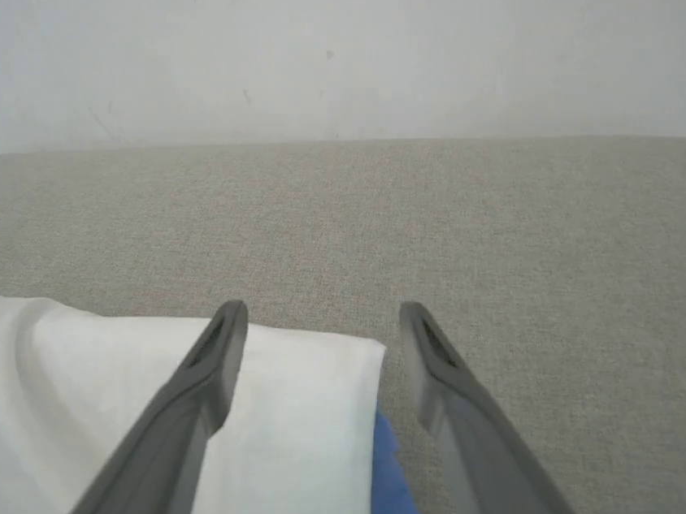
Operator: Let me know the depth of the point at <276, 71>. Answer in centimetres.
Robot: Around 52.6 centimetres.
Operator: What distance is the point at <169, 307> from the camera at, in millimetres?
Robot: Looks like 263 millimetres.
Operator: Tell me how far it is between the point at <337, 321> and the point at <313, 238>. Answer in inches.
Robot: It's about 3.1 inches.
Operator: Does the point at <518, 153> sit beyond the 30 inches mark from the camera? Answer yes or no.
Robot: No.
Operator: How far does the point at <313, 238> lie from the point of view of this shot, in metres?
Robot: It's 0.299 metres away.
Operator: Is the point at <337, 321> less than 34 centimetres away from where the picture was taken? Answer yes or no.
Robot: Yes.
